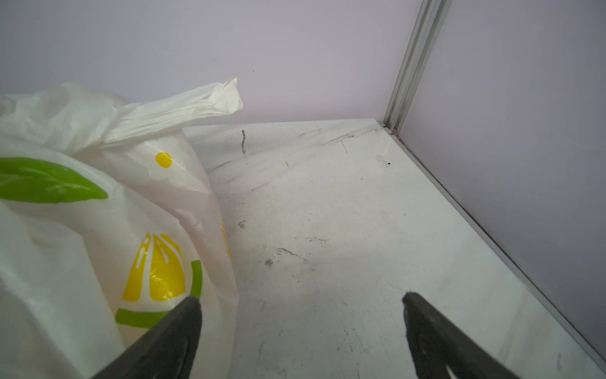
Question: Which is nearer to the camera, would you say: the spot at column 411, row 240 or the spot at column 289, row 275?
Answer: The spot at column 289, row 275

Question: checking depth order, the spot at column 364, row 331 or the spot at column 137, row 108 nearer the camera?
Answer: The spot at column 137, row 108

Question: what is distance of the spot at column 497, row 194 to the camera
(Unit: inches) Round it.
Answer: ~12 inches

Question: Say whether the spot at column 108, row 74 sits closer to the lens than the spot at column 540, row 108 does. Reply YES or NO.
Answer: NO

